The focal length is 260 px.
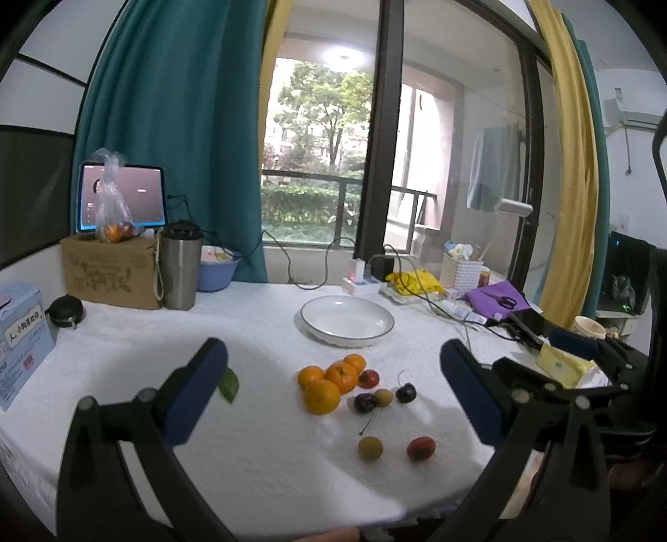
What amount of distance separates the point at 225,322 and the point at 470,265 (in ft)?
2.067

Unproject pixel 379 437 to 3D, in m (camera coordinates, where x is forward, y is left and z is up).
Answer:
(0.239, -0.054, -0.189)

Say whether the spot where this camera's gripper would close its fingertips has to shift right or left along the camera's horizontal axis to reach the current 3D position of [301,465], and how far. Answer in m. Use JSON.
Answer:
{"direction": "left", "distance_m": 0.029}

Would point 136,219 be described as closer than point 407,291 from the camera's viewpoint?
Yes

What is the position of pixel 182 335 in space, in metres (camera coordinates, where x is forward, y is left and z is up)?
(0.366, 0.249, -0.110)

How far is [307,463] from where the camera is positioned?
198mm

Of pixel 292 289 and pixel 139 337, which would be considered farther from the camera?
pixel 292 289

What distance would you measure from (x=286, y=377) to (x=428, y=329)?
1.045 feet

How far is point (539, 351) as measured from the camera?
0.392 metres

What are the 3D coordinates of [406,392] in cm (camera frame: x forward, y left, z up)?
(29.4, -9.7, -15.8)

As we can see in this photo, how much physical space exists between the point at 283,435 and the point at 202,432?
0.088 meters

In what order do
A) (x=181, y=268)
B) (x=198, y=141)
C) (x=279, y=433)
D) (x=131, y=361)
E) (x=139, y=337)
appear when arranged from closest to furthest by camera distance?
(x=279, y=433), (x=131, y=361), (x=139, y=337), (x=181, y=268), (x=198, y=141)

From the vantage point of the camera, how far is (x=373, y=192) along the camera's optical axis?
713 mm

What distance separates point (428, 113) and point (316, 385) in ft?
2.839

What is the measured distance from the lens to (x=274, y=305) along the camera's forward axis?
541mm

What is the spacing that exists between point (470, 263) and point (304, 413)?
59.7 cm

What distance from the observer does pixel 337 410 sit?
0.277 m

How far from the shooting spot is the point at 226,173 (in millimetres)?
534

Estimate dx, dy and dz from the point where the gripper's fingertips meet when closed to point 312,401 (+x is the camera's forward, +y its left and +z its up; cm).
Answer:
(13.1, 2.1, -11.4)

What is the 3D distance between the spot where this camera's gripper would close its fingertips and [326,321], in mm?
364

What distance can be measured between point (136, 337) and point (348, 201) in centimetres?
68.1

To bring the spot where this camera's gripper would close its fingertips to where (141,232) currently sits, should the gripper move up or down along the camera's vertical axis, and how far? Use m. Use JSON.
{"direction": "up", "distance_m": 0.117}

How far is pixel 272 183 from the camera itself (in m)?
0.705

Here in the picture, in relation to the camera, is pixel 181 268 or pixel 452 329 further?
pixel 452 329

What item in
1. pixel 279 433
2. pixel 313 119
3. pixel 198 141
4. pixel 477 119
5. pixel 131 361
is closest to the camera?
pixel 279 433

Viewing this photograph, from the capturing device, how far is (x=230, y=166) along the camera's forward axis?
523 millimetres

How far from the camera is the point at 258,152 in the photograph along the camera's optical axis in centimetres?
50.8
